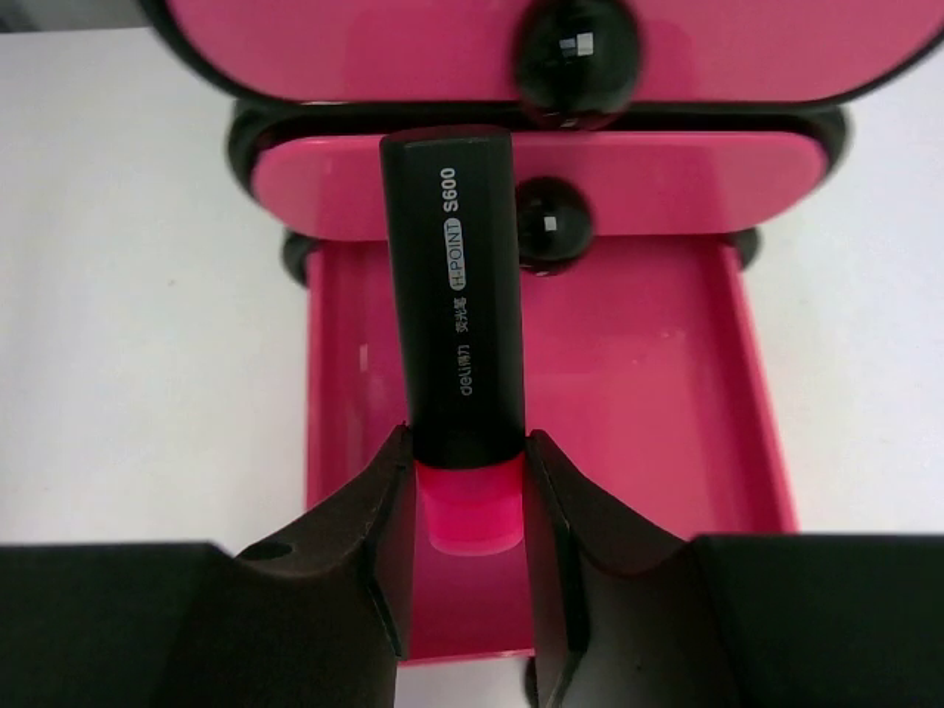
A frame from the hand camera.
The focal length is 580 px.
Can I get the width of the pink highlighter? 2.5 centimeters
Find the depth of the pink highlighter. 10.3 centimeters
